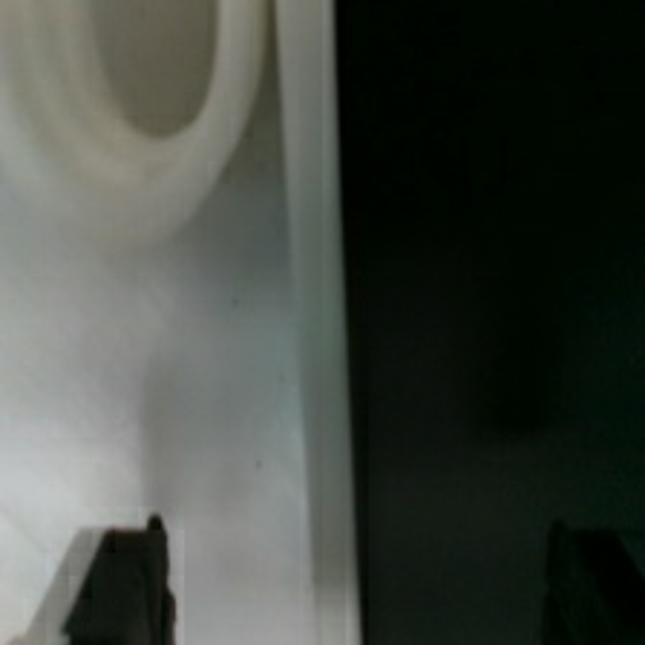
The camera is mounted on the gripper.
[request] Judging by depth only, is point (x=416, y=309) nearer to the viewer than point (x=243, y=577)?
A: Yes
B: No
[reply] A
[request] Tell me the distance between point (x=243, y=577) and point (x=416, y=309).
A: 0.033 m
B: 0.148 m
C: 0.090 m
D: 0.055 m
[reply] D
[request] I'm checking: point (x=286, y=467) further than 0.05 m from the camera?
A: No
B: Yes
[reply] B
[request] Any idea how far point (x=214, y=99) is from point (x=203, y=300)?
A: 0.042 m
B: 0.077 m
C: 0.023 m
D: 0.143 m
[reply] C
